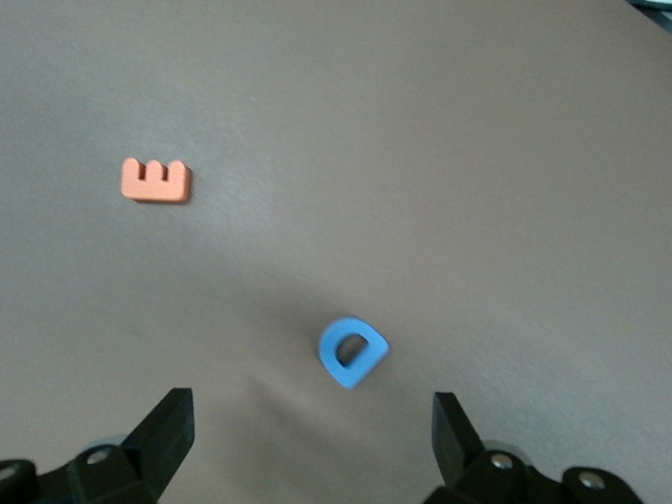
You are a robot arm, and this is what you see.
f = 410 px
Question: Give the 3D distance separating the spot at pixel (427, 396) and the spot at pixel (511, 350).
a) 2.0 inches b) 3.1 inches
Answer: a) 2.0 inches

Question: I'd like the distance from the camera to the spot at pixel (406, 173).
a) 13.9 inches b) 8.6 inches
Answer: b) 8.6 inches

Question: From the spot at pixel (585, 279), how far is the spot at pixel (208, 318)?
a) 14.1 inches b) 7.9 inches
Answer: b) 7.9 inches

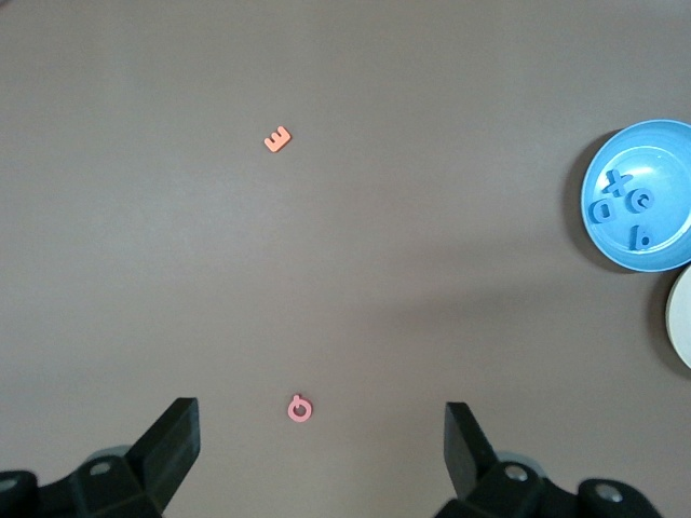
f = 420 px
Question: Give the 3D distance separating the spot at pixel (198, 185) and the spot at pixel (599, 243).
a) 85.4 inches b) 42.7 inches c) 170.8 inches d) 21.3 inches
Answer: d) 21.3 inches

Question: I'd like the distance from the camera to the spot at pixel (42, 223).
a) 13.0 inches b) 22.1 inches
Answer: b) 22.1 inches

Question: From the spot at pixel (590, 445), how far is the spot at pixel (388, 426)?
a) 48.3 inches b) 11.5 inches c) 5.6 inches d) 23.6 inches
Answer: b) 11.5 inches

